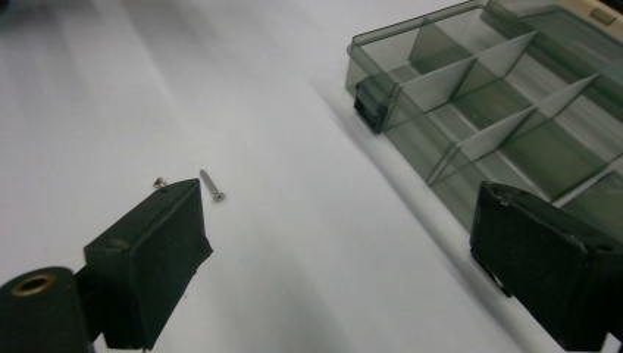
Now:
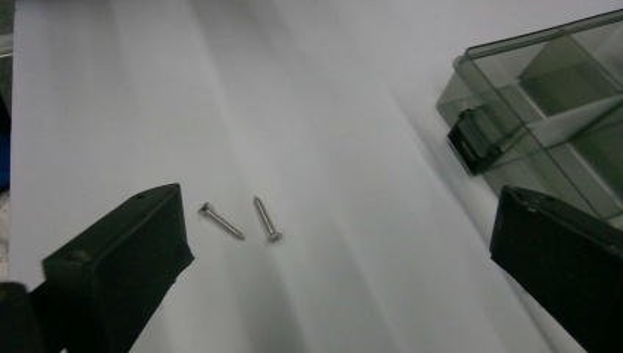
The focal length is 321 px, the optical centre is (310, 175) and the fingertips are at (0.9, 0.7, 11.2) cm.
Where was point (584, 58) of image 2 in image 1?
[450, 43]
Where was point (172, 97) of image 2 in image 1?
[126, 100]
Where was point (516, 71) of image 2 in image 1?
[404, 54]
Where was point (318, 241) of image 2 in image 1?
[255, 197]
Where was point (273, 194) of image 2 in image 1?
[215, 165]
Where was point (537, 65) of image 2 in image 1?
[418, 49]
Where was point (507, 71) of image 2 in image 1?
[398, 54]
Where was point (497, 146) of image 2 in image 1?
[385, 106]
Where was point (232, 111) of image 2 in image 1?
[178, 105]
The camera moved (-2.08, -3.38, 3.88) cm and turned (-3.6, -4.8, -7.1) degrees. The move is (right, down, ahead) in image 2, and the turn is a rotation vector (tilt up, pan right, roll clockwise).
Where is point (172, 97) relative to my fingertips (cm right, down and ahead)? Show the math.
Same point in image 1: (126, 100)
Lens distortion: small
Corrected for the turn = (126, 100) rotated by (3.6, 4.8, 7.1) degrees = (169, 62)
Disparity in y = 62 - 97 = -35 px
Pixels from centre = 62 - 175 = -113 px
Depth = (focal length * move down - pixels from centre * move ahead) / disparity = (321 * (-3.38) - (-113) * 3.88) / (-35) = (-1084.98 - (-438.44)) / (-35) = -646.54 / (-35) = 18.5 cm
Right of the camera = (x - centre x) * depth / focal length = (172 - 310) * 18.5 / 321 = -8.0 cm
Down from the camera = (y - centre y) * depth / focal length = (97 - 175) * 18.5 / 321 = -4.5 cm
Offset = (right, down, depth) - fingertips = (-8.0, -4.5, 18.5) - (0.9, 0.7, 11.2) = (-8.9, -5.2, 7.3) cm
Is that point where the fingertips would close? no
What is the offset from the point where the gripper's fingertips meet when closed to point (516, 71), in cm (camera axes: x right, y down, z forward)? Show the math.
Same point in image 1: (404, 54)
Lens distortion: small
Corrected for the turn = (404, 54) rotated by (3.6, 4.8, 7.1) degrees = (453, 41)
Disparity in x = 453 - 516 = -63 px
Pixels from centre = 453 - 310 = 143 px
Depth = (focal length * move right - pixels from centre * move ahead) / disparity = (321 * (-2.08) - 143 * 3.88) / (-63) = (-667.68 - 554.84) / (-63) = -1222.52 / (-63) = 19.4 cm
Right of the camera ~ 12.6 cm
Down from the camera ~ -6.4 cm
Offset = (right, down, depth) - fingertips = (12.6, -6.4, 19.4) - (0.9, 0.7, 11.2) = (11.7, -7.1, 8.2) cm
Is that point where the fingertips would close? no
